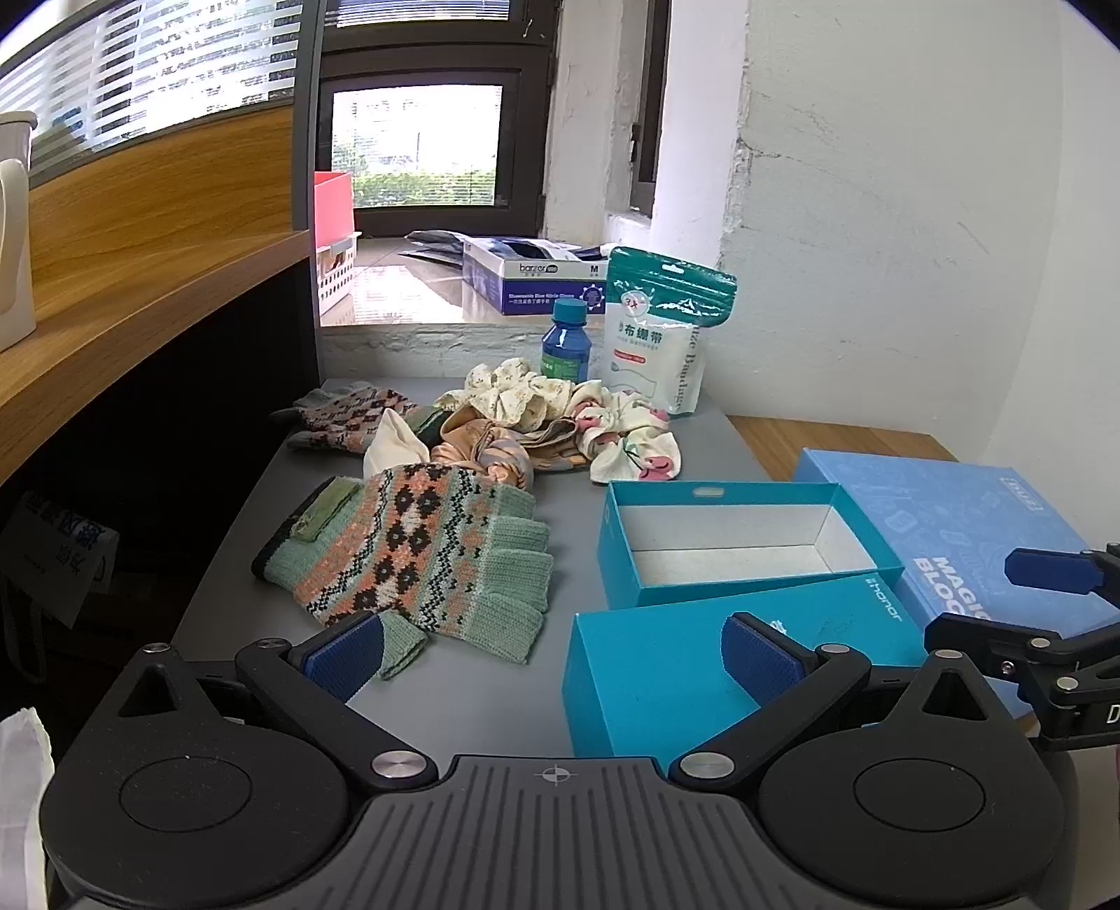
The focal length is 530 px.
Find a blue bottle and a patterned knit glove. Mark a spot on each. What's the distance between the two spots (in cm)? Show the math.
Blue bottle: pixel (567, 342), depth: about 43.4 cm
Patterned knit glove: pixel (412, 553), depth: about 26.7 cm
Offset across the image: about 17.9 cm
Depth offset = 43.4 - 26.7 = 16.7 cm
Total distance = sqrt(offset across the image^2 + depth offset^2) = sqrt(17.9^2 + 16.7^2) = 24.5 cm
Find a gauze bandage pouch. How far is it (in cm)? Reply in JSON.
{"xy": [662, 328], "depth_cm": 43.4}
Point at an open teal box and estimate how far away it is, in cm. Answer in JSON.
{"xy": [735, 546], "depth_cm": 31.7}
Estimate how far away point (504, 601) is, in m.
0.260
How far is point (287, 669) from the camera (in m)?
0.080
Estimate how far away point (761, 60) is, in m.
0.368
